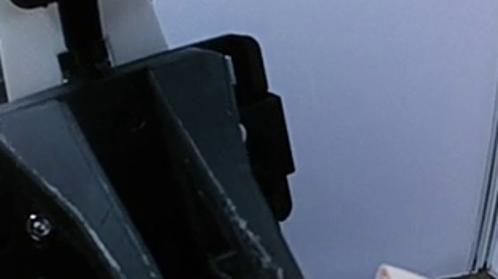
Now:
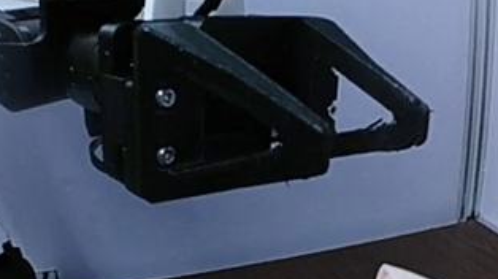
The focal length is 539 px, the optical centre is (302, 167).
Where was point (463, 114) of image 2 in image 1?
[485, 166]
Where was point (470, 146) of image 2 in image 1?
[489, 198]
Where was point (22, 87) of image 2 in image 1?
moved
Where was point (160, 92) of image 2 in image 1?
moved
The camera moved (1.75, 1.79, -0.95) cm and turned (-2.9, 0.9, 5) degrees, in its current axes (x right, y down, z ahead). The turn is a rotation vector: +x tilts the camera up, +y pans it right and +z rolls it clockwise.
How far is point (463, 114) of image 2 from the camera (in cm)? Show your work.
Same point in image 1: (485, 166)
Lens distortion: too large to triangulate
Estimated depth ≈ 91.9 cm
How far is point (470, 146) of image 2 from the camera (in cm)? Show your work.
Same point in image 1: (489, 198)
Lens distortion: too large to triangulate
Estimated depth ≈ 93.4 cm
